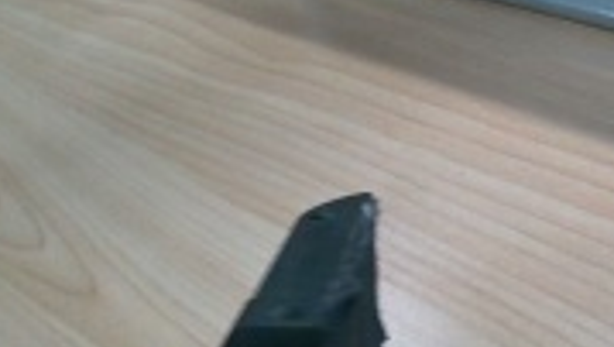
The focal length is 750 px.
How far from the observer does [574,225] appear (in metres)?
0.22

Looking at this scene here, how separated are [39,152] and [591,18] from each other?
0.788ft

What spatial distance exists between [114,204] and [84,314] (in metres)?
0.05

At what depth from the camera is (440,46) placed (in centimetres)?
31.4

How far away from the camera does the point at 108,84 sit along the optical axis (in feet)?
1.23

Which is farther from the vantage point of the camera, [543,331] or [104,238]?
[104,238]

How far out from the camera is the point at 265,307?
0.255 feet

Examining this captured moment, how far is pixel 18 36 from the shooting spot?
440mm

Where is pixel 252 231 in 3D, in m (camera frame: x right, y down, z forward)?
(-0.018, 0.021, 0.269)

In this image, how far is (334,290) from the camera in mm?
80

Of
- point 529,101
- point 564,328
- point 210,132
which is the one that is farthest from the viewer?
point 210,132

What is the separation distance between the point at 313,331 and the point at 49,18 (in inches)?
16.11

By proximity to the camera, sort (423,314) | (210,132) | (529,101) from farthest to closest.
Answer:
(210,132), (529,101), (423,314)

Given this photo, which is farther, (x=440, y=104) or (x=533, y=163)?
(x=440, y=104)

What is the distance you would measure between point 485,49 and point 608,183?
3.68 inches

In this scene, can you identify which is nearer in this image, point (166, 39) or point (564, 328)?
point (564, 328)

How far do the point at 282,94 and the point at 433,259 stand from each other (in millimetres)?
120

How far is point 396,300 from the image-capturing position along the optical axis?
0.738 ft

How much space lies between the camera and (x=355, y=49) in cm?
33.1

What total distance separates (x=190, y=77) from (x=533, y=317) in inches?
8.21

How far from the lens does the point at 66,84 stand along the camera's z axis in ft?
1.26

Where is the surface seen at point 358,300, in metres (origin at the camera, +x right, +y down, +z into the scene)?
(0.006, 0.014, 0.083)

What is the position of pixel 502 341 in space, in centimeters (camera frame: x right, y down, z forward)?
(5.5, 4.7, 20.2)
